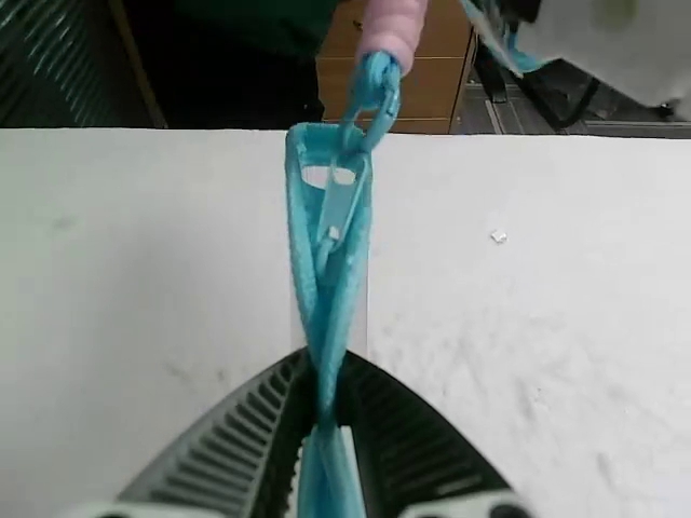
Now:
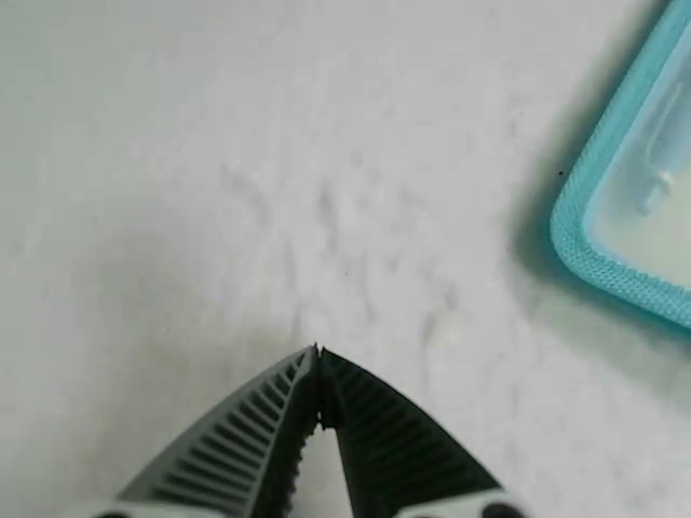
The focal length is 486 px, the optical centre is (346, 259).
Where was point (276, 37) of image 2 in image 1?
[187, 280]
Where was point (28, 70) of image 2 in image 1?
[28, 304]
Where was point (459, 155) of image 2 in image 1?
[285, 341]
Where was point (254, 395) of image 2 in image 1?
on the gripper
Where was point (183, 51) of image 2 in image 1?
[132, 290]
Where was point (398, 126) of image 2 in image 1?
[255, 328]
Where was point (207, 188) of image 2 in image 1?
[156, 369]
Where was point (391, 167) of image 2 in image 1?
[253, 350]
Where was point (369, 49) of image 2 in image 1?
[238, 286]
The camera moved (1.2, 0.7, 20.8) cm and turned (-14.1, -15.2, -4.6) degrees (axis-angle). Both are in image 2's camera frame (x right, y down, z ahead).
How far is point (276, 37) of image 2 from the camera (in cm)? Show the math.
Match in image 1: (187, 280)
Lens distortion: small
With the camera's turn undone = (187, 280) rotated by (14.1, 15.2, 4.6) degrees = (323, 153)
Shift in y = 153 − 37 = 116 px
Pixels from centre = 153 − 259 = -106 px
Depth = (focal length × move down − pixels from centre × move ahead) ÷ shift = (486 × 0.7 − (-106) × 20.8) ÷ 116 = (340.2 − (-2204.8)) ÷ 116 = 2545 ÷ 116 = 21.9 cm
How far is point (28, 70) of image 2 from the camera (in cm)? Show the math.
Match in image 1: (28, 304)
Lens distortion: small
With the camera's turn undone = (28, 304) rotated by (14.1, 15.2, 4.6) degrees = (188, 167)
Shift in x = 188 − 28 = 160 px
Pixels from centre = 188 − 346 = -158 px
Depth = (focal length × move right − pixels from centre × move ahead) ÷ shift = (486 × 1.2 − (-158) × 20.8) ÷ 160 = (583.2 − (-3286.4)) ÷ 160 = 3869.6 ÷ 160 = 24.2 cm
